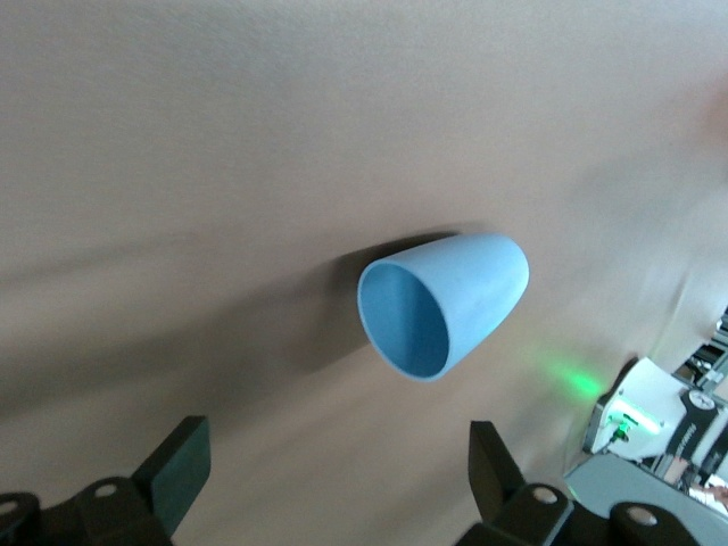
To fit around the light blue cup, the fingers should spread 69 millimetres.
Seen from the camera, the light blue cup lies at a depth of 299 millimetres.
Tip to tip, the light blue cup measures about 114 millimetres.
